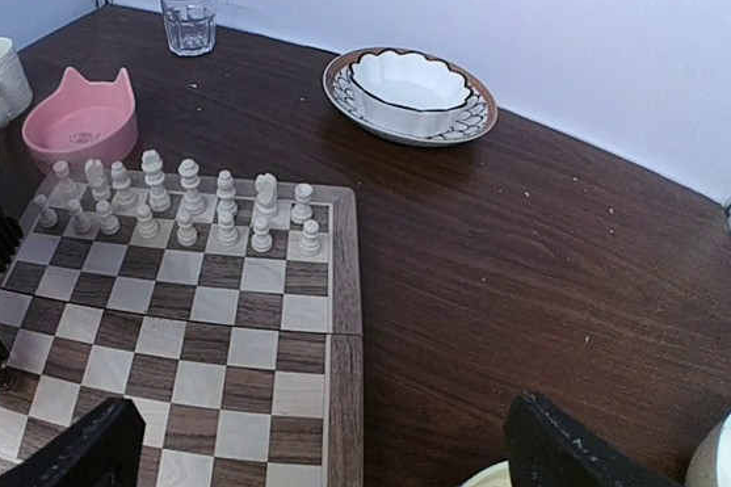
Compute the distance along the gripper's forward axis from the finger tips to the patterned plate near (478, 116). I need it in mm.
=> 411 mm ahead.
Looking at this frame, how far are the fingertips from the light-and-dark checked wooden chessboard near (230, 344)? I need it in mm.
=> Looks like 192 mm.
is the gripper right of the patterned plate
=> No
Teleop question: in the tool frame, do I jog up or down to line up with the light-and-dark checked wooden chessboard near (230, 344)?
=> Go down.
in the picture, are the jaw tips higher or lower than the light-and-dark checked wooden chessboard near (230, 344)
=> The jaw tips are lower in the picture.
